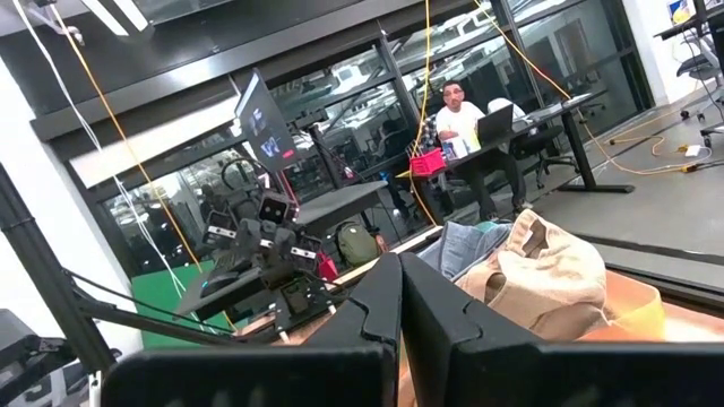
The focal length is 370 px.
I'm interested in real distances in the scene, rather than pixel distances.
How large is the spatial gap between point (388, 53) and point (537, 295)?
12.831 feet

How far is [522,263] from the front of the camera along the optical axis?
33.2 centimetres

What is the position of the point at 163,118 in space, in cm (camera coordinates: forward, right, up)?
(364.1, -205.2, 85.7)

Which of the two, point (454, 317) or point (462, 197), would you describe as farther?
point (462, 197)

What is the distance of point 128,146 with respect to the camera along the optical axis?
3582mm

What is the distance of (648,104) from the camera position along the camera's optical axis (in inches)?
177.48

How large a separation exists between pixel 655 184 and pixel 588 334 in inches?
123.01

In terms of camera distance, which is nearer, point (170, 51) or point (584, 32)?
point (170, 51)

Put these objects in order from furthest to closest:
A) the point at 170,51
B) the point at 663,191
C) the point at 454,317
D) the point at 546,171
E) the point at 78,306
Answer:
the point at 546,171 > the point at 170,51 > the point at 663,191 > the point at 78,306 > the point at 454,317

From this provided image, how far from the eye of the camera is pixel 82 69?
3396 mm

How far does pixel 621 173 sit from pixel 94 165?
4922 mm

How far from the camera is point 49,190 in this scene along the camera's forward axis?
3.238 metres

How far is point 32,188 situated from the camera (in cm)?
309.3

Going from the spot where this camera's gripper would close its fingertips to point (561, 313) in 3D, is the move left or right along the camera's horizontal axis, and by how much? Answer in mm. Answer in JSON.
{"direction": "right", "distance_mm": 140}

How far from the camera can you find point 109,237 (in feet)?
11.904

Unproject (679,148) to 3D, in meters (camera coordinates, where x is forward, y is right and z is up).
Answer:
(3.116, 2.672, 0.473)

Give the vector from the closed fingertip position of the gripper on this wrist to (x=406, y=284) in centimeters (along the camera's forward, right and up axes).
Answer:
(-2.4, -0.2, 0.0)

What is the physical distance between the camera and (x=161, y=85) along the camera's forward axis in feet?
11.580

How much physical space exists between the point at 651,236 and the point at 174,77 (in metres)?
4.067

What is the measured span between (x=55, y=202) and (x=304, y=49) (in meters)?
2.720

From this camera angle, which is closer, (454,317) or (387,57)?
(454,317)

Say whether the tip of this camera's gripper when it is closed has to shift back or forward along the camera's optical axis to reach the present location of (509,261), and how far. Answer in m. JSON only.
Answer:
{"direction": "forward", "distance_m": 0.223}

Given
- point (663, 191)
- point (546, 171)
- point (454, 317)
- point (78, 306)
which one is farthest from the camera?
point (546, 171)

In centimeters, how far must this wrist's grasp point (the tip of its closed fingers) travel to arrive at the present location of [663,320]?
31.0

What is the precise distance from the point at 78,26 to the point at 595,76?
5.529m

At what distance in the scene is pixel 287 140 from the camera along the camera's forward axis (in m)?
1.231

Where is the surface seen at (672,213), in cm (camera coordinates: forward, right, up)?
(223.6, 187.5, -5.8)
